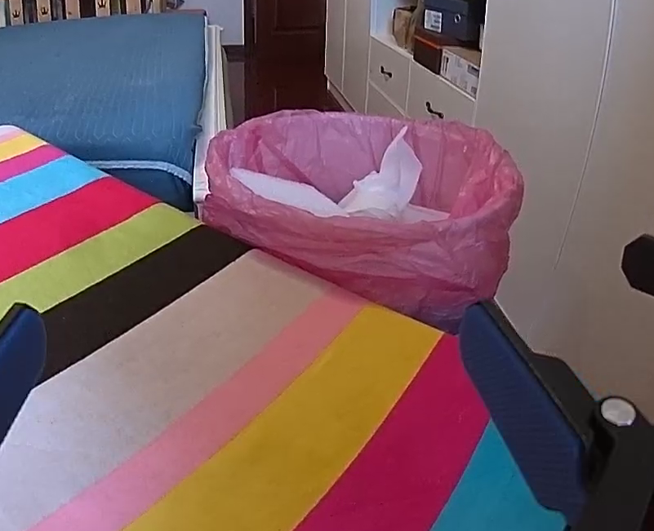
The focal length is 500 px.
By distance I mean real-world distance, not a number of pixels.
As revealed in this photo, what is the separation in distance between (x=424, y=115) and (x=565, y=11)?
78.3cm

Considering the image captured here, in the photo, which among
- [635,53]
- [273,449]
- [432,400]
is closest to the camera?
[273,449]

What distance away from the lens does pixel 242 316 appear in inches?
10.42

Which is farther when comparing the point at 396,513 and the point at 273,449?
the point at 273,449

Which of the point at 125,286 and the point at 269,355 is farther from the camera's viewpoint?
the point at 125,286

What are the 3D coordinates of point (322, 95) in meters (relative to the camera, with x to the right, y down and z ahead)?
(-0.013, -1.073, 3.059)

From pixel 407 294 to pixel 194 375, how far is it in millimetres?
133

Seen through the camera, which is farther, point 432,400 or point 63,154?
point 63,154

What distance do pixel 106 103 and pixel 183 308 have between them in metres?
0.82

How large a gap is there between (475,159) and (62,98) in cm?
89.8

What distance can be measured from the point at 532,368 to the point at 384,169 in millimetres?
335

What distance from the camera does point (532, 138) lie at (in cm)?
100.1

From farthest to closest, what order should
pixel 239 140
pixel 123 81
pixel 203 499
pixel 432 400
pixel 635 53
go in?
pixel 123 81 > pixel 635 53 > pixel 239 140 > pixel 432 400 > pixel 203 499

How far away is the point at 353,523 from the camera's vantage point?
174 mm

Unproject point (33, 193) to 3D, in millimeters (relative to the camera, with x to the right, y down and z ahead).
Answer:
(-229, -49, 345)

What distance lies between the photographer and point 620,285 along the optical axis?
0.78 metres

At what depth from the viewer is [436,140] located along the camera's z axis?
1.478ft

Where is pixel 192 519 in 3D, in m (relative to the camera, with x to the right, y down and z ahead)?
(-0.046, 0.098, 0.168)

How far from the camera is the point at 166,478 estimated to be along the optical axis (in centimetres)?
18.1

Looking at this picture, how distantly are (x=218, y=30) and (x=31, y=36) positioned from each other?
0.95m

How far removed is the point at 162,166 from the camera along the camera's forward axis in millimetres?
840

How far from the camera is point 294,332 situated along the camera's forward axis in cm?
26.0

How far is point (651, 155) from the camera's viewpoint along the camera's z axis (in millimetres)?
671
